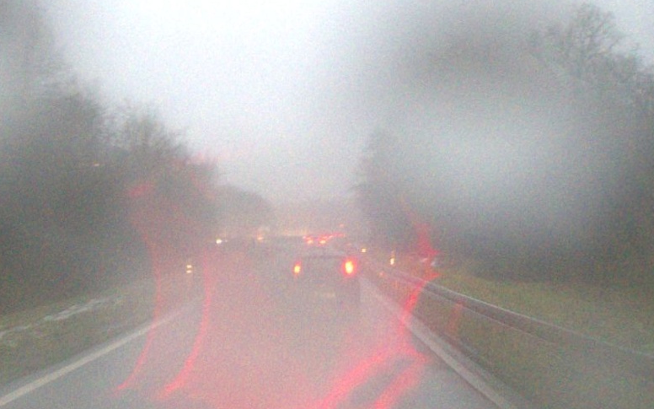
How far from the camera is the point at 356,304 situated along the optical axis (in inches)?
1173

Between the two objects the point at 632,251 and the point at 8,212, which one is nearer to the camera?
the point at 8,212

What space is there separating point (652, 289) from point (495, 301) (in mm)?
20248

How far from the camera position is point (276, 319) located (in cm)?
2944

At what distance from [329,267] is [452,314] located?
11.3 ft

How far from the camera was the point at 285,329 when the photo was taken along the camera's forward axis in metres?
29.6

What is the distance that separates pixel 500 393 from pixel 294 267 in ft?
46.9

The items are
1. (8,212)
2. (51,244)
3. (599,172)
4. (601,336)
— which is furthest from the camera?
(599,172)

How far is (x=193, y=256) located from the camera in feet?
149

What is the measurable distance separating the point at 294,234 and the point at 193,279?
15977 millimetres

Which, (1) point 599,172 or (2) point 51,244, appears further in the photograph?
(1) point 599,172

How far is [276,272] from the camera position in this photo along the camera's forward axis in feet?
97.8

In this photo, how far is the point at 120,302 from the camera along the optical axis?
35.5m

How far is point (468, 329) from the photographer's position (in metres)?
24.3

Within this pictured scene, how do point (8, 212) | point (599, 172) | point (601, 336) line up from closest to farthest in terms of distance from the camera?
point (601, 336), point (8, 212), point (599, 172)

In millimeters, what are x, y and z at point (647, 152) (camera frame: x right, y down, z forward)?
(12794, -1971, 56900)

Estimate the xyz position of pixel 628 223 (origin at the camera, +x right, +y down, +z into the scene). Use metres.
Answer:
(11.93, 0.76, 56.24)

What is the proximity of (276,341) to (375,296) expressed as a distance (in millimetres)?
2344

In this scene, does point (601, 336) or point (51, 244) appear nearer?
point (601, 336)

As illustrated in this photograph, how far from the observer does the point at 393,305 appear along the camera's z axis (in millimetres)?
29878

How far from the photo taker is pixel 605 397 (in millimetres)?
13470

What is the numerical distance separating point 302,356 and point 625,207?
28.7 meters

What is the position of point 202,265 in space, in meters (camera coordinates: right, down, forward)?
(-4.16, 1.94, 45.35)
